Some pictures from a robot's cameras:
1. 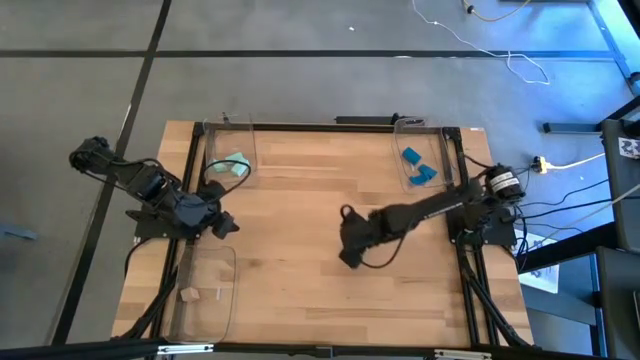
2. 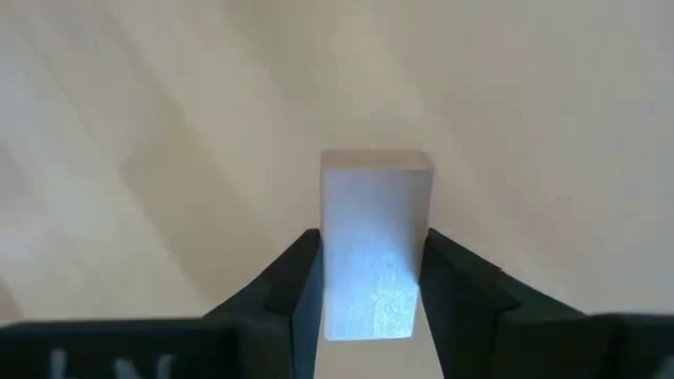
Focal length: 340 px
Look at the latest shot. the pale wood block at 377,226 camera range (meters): 0.094
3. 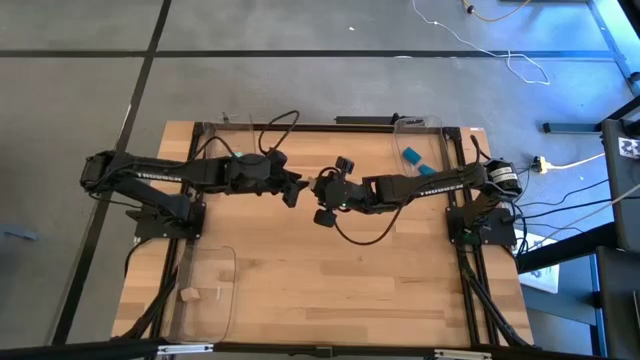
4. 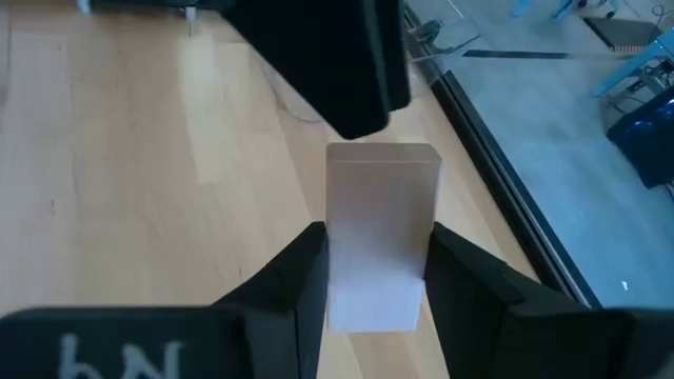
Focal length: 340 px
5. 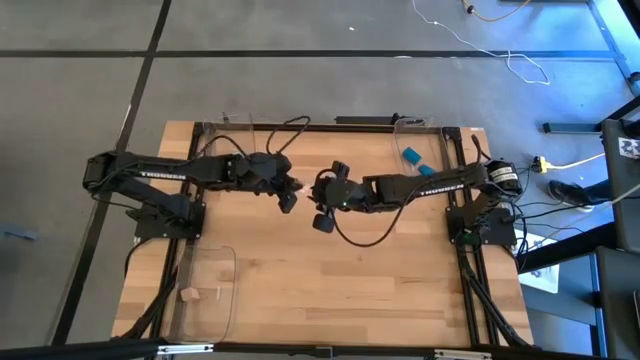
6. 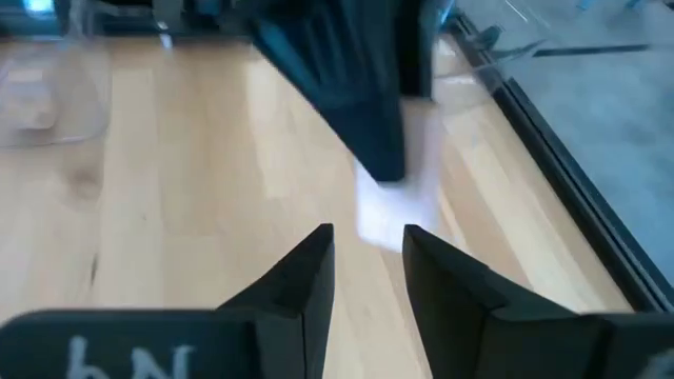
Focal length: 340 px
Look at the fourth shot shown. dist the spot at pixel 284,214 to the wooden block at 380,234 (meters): 0.237
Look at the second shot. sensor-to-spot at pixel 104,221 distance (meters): 0.175
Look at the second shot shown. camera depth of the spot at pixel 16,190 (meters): 0.182
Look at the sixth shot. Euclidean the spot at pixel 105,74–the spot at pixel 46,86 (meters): 0.056
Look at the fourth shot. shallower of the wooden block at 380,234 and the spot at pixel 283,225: wooden block at 380,234
